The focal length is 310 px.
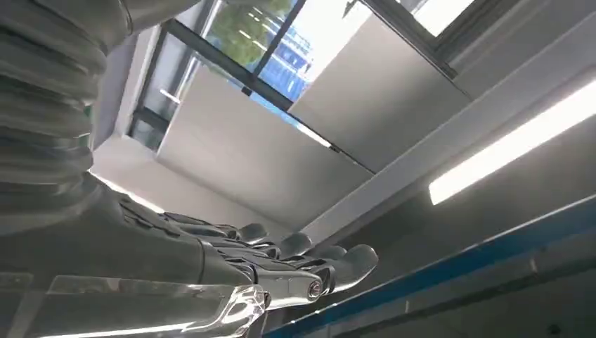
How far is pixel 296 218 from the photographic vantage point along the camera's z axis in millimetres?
4324

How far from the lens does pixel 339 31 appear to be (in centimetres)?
281.4

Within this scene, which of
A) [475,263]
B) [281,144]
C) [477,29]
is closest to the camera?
[475,263]

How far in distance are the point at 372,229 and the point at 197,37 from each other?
2.875 metres

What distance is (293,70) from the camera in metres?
3.111

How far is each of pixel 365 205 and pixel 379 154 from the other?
2.303 feet

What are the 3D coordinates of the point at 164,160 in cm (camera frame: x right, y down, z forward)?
(-172.2, -13.1, 387.5)

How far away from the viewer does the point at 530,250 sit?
1473 mm

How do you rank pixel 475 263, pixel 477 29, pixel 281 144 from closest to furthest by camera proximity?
pixel 475 263 < pixel 477 29 < pixel 281 144

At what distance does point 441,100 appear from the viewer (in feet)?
9.602

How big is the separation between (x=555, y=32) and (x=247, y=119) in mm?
2839

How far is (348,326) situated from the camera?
2748mm

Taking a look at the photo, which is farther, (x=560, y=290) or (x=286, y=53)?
(x=286, y=53)

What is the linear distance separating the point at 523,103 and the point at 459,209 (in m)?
1.082

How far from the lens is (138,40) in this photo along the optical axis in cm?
289.1

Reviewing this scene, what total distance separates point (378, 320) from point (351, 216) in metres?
1.535

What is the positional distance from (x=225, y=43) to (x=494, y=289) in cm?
303.2

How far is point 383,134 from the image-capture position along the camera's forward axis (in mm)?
3252

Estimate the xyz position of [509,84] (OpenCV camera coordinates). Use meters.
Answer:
(1.779, -0.733, 2.559)

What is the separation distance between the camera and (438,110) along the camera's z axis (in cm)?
299.9

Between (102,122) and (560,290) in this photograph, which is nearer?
(560,290)

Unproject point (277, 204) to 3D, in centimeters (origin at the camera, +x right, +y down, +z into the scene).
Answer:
(-30.6, 45.6, 417.6)
